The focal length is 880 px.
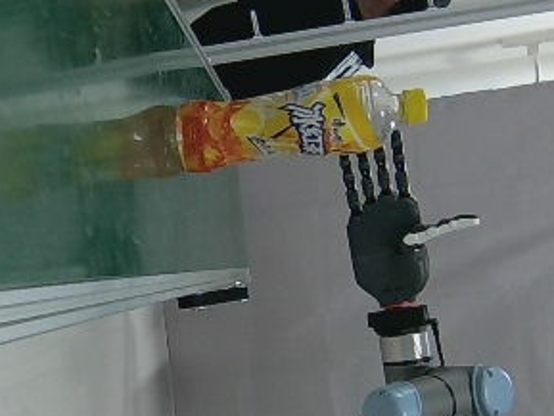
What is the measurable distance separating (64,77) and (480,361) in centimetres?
136.2

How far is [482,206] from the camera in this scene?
166.9cm

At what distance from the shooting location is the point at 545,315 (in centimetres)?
165.9

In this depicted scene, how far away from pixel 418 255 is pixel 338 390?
17.59 inches

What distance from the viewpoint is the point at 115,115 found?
0.55m

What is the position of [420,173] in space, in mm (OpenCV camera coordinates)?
(260, -61, 1677)

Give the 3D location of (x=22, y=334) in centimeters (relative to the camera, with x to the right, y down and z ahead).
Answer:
(-9.7, 4.8, 32.7)

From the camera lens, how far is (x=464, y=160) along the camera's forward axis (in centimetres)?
167.0

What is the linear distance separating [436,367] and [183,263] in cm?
63.9

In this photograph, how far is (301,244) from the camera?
5.491 feet

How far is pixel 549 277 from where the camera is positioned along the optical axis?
5.448 feet

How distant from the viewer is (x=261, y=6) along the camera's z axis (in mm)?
1910

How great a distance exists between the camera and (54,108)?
0.41 m

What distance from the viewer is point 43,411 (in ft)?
3.02

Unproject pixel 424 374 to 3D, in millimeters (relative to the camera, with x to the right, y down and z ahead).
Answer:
(208, 237, 1272)
